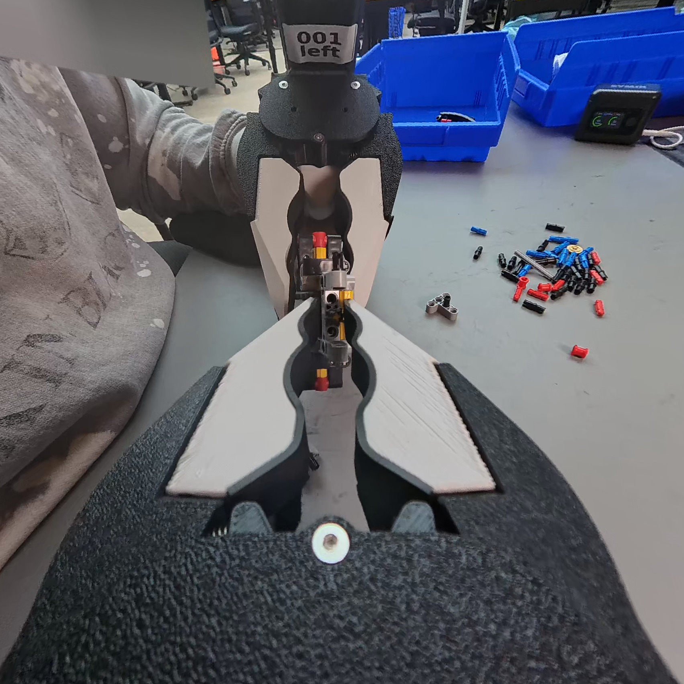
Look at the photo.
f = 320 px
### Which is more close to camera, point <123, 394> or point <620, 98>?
point <123, 394>

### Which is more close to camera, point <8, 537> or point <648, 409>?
point <8, 537>

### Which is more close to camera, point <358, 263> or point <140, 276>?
point <358, 263>

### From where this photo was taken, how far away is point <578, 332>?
approx. 245 millimetres

